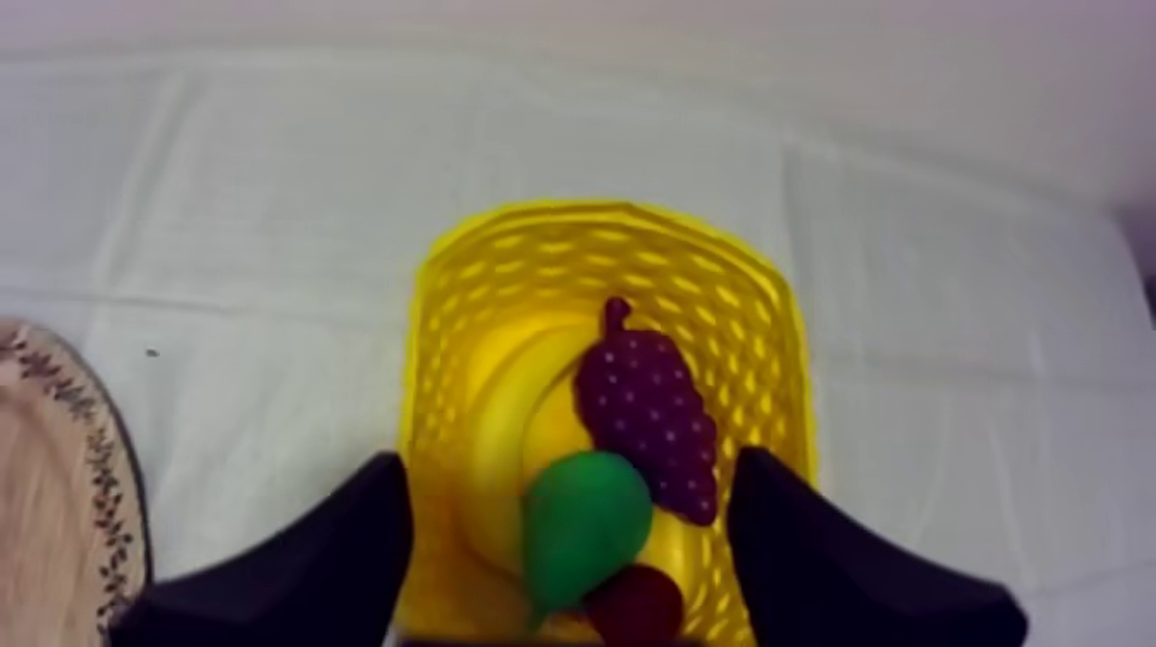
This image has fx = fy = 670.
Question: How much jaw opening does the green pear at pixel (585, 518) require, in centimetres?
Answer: 5.8

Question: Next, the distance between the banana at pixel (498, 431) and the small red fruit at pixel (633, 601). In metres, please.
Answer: 0.114

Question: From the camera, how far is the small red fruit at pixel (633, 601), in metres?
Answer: 0.298

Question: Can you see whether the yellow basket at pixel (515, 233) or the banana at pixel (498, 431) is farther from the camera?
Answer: banana

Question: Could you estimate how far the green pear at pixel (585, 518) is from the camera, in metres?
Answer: 0.296

